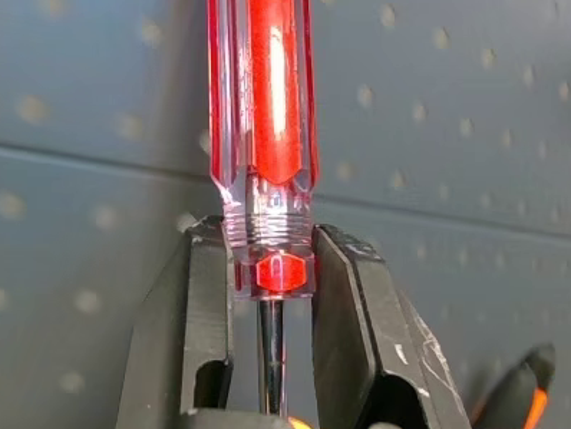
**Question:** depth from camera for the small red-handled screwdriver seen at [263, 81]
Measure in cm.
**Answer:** 11.5 cm or so.

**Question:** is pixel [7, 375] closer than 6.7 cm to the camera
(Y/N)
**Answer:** N

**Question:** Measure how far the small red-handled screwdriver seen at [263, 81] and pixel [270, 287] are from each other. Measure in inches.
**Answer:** Close to 1.6 in.

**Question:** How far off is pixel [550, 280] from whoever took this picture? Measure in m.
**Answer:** 0.260 m from the camera.

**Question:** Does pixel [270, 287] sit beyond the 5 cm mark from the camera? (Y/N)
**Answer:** Y

